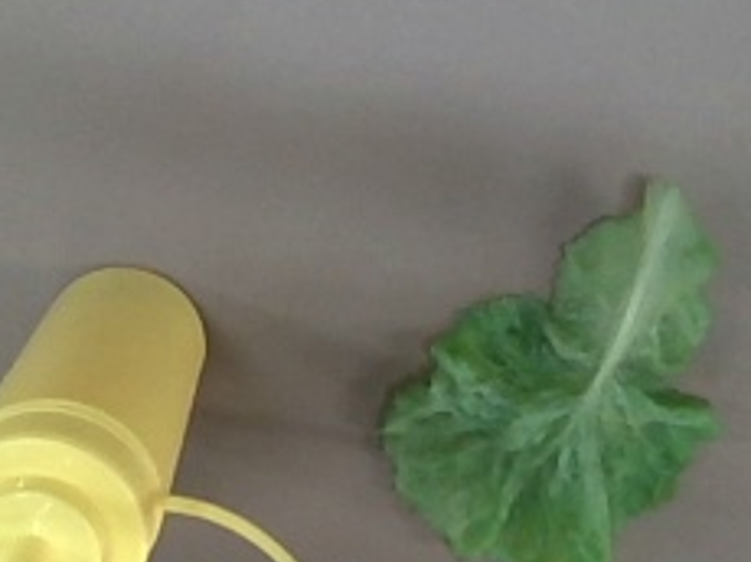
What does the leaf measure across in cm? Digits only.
10.8
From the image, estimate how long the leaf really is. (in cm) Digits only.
15.2
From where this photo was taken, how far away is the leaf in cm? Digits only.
49.1
